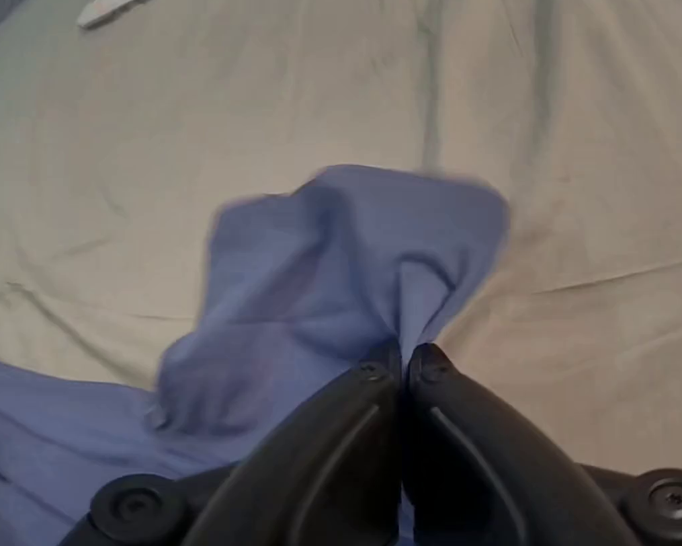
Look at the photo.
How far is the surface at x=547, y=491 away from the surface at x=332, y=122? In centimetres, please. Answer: 21.4 cm
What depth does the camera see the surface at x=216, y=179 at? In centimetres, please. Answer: 23.6 cm
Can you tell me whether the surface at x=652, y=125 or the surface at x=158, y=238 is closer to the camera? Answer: the surface at x=652, y=125
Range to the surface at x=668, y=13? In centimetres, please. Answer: 15.5 cm
